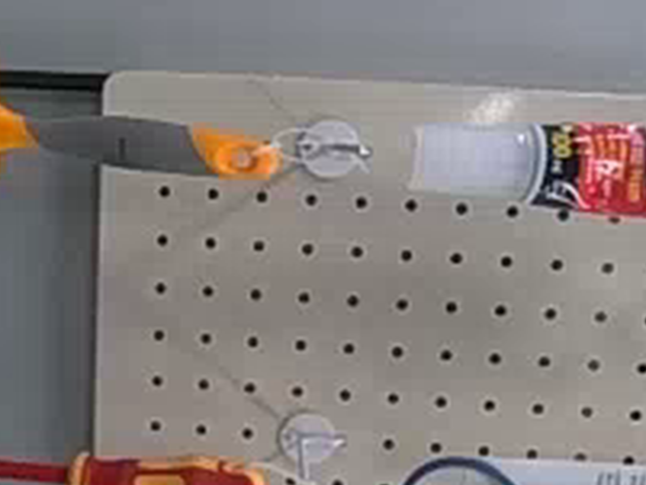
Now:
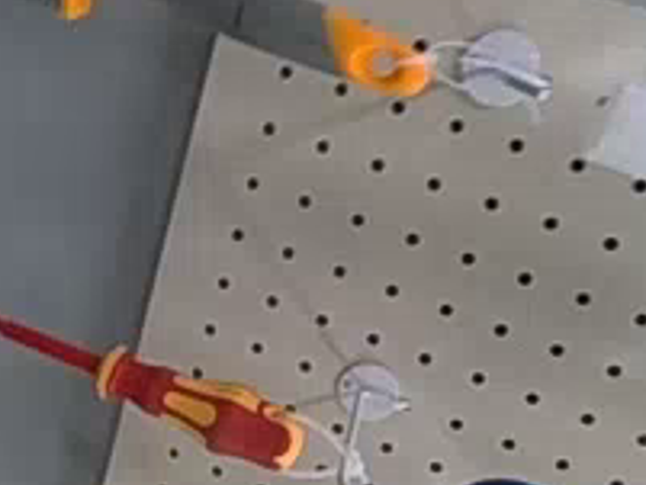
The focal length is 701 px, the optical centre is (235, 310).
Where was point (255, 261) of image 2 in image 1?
[179, 354]
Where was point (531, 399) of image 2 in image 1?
[440, 403]
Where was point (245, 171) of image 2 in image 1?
[152, 280]
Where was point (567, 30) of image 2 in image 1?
[369, 110]
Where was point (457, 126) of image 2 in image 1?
[312, 200]
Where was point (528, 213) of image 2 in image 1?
[387, 252]
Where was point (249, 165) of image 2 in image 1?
[153, 274]
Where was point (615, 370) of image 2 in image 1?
[495, 358]
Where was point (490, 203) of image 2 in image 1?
[355, 252]
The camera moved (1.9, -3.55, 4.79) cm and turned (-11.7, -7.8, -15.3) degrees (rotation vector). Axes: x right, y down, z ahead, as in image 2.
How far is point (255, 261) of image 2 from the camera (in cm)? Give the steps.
Match in image 1: (179, 354)
Lens distortion: small
With the camera's turn undone = (179, 354) rotated by (11.7, 7.8, 15.3) degrees = (283, 208)
Disparity in y = 208 - 261 = -53 px
Pixels from centre = 208 - 310 = -102 px
Depth = (focal length * move down - pixels from centre * move ahead) / disparity = (701 * (-3.55) - (-102) * 4.79) / (-53) = (-2488.55 - (-488.58)) / (-53) = -1999.97 / (-53) = 37.7 cm
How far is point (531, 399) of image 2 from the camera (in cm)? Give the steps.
Match in image 1: (440, 403)
Lens distortion: small
With the camera's turn undone = (440, 403) rotated by (11.7, 7.8, 15.3) degrees = (530, 327)
Disparity in y = 327 - 399 = -72 px
Pixels from centre = 327 - 310 = 17 px
Depth = (focal length * move down - pixels from centre * move ahead) / disparity = (701 * (-3.55) - 17 * 4.79) / (-72) = (-2488.55 - 81.43) / (-72) = -2569.98 / (-72) = 35.7 cm
